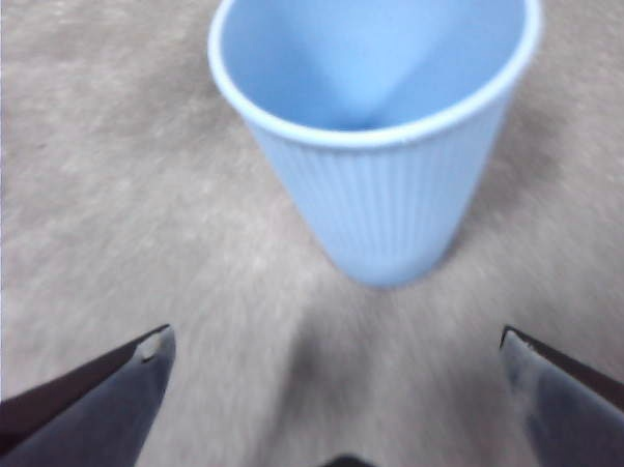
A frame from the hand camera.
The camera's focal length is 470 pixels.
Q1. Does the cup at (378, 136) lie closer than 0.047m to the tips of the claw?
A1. Nope.

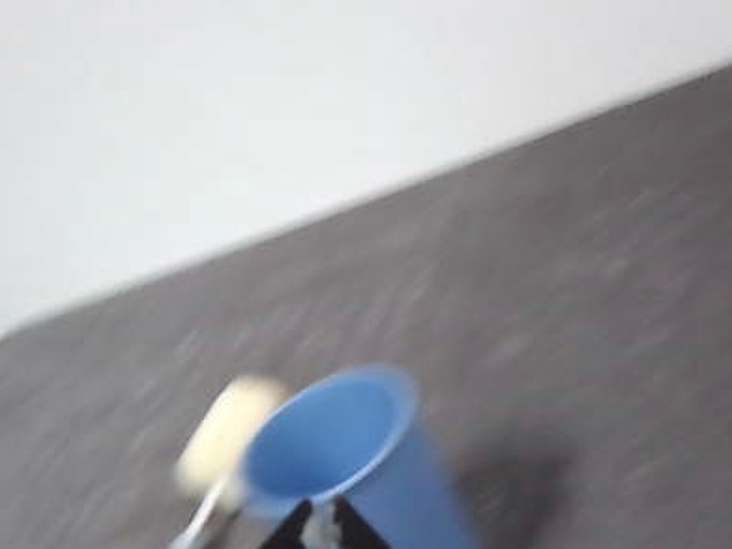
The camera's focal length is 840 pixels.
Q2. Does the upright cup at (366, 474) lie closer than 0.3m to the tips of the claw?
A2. Yep.

